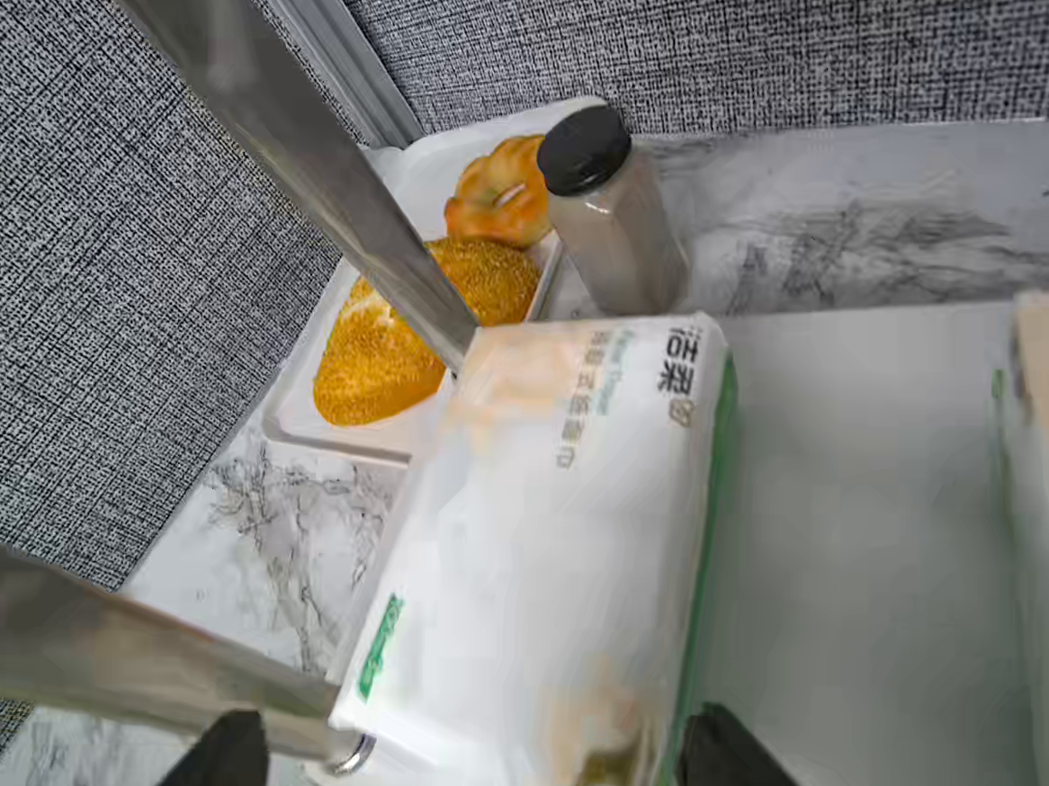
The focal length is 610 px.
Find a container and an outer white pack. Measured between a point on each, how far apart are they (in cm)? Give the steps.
Container: pixel (605, 204), depth ~ 28.7 cm
Outer white pack: pixel (522, 650), depth ~ 15.6 cm
Offset across the image ~ 15.6 cm
Depth offset = 28.7 - 15.6 = 13.1 cm
Straight-line distance = sqrt(offset across the image**2 + depth offset**2) = sqrt(15.6**2 + 13.1**2) = 20.4 cm
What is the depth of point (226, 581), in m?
0.429
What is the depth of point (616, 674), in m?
0.144
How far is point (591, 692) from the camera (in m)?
0.144
